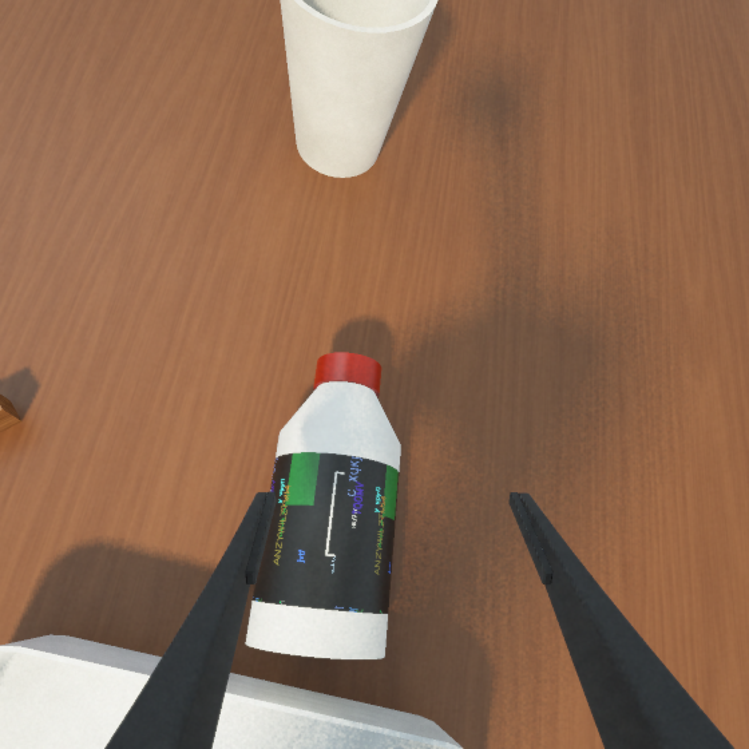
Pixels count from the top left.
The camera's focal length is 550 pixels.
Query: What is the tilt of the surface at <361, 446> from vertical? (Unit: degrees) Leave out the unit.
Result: 75
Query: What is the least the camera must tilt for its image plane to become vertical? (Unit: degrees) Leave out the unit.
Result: 67
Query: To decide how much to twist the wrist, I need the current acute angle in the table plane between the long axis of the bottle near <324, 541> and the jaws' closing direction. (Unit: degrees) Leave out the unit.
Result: 85
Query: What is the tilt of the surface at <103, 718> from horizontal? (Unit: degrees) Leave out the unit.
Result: 0
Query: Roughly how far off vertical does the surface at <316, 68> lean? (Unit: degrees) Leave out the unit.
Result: 6
